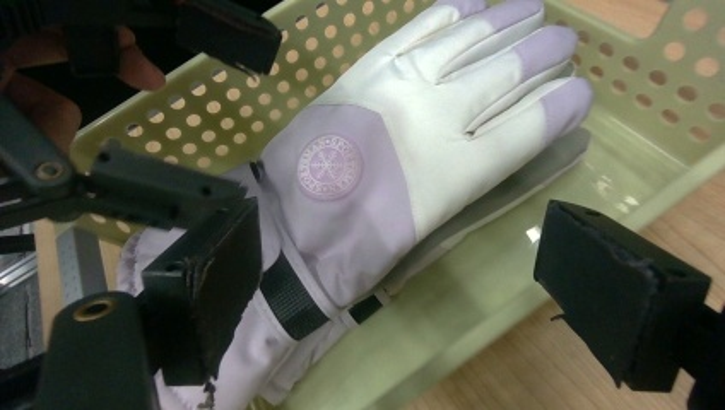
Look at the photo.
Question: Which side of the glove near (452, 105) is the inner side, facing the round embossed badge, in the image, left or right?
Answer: left

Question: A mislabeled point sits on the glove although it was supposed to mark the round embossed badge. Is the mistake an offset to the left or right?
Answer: right

